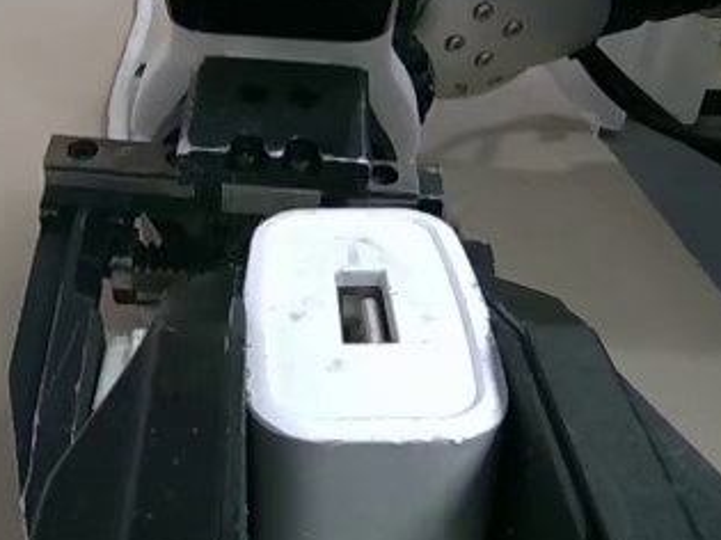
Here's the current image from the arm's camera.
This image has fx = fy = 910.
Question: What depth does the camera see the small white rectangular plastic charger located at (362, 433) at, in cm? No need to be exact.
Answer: 7 cm.

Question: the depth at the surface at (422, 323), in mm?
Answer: 81 mm.

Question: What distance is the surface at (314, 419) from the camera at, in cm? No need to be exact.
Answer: 7 cm.

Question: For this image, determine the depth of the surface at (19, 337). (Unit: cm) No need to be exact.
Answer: 15 cm.

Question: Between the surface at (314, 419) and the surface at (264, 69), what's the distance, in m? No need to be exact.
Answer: 0.11 m.

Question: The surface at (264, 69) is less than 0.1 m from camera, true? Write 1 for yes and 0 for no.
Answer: 0

